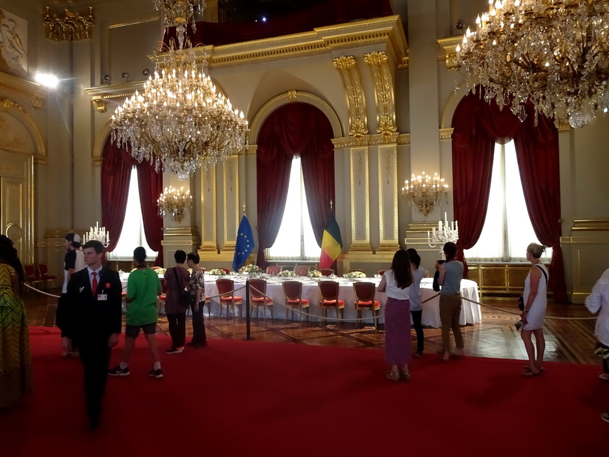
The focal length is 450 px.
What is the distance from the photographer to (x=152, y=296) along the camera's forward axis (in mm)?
4556

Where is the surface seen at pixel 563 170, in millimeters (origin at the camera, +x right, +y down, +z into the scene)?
(5284, -1183, 9367)

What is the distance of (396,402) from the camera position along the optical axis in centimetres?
399

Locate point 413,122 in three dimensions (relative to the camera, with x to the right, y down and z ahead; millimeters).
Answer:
(2385, -2319, 9949)

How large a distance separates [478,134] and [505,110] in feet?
2.30

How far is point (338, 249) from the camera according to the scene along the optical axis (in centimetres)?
944

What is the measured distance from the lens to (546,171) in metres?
9.56

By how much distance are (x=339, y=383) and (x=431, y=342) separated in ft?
7.52

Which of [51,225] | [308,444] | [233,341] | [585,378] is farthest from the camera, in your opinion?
[51,225]

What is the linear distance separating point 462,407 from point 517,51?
11.8 ft

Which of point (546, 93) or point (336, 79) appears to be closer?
point (546, 93)

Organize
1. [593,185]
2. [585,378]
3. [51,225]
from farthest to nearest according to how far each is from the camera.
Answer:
[51,225], [593,185], [585,378]

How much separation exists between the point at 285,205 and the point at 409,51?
4.51 m

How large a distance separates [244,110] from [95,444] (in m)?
8.76

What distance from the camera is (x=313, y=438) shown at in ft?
10.9

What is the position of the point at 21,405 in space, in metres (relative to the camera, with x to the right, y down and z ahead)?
(-2.48, 1.54, 3.94)

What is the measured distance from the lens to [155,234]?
39.9 feet

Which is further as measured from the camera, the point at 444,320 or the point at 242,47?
the point at 242,47

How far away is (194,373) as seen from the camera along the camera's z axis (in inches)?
191

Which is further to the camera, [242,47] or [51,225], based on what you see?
[51,225]

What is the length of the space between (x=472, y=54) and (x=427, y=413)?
385 centimetres

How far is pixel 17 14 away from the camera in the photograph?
38.1 feet

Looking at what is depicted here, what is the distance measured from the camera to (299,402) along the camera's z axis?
13.1 ft
